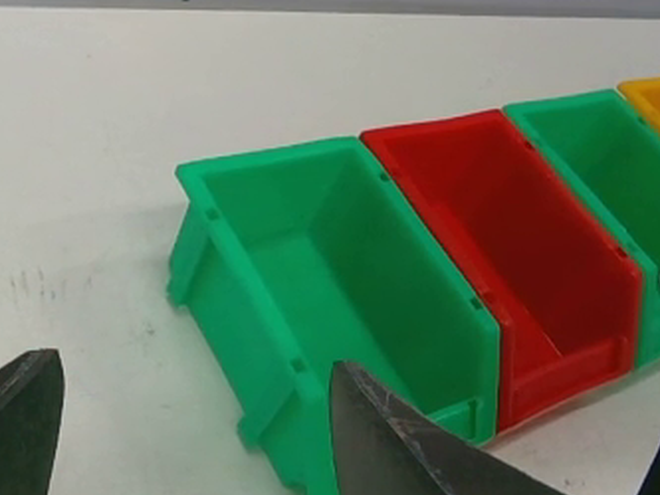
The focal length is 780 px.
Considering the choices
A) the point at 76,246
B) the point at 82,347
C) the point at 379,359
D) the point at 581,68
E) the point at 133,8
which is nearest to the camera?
the point at 82,347

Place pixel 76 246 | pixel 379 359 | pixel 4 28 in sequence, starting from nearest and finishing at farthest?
pixel 76 246, pixel 379 359, pixel 4 28

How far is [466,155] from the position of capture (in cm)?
53.7

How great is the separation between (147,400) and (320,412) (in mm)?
103

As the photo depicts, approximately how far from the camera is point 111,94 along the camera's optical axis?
0.521 m

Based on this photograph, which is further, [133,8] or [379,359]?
[133,8]

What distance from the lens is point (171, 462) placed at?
1.231 ft

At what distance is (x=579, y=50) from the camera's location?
2.619 ft

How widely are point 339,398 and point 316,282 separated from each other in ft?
1.135

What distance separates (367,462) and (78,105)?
0.446m

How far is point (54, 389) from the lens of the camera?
0.142 m

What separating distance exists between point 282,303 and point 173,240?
76 mm

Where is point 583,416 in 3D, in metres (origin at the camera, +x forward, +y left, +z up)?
(0.500, -0.154, -0.105)

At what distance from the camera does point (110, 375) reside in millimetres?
392

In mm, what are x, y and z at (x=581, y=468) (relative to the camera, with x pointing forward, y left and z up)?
(472, -145, -129)

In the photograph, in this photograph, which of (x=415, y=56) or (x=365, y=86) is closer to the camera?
(x=365, y=86)

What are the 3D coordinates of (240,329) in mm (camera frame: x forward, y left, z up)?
(391, 45, -42)

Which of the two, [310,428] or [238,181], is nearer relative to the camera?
[310,428]

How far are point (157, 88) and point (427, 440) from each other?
480 millimetres

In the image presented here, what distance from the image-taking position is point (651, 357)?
1.655 ft

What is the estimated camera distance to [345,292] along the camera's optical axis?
0.483 meters

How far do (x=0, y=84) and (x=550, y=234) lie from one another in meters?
0.364

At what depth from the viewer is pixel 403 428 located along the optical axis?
0.105 m
